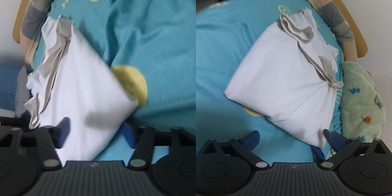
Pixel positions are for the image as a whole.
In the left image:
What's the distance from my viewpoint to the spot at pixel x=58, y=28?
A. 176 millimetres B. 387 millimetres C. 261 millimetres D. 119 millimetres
C. 261 millimetres

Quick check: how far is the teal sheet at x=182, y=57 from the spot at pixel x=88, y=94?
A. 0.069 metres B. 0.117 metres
B. 0.117 metres

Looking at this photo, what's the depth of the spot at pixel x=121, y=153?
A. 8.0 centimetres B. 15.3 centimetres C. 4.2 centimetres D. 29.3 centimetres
B. 15.3 centimetres

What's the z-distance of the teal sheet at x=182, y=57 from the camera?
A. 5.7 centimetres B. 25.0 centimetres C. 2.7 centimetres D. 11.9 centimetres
D. 11.9 centimetres

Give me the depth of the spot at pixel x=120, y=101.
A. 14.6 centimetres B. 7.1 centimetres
A. 14.6 centimetres

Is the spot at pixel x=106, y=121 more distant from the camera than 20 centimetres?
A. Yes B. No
B. No

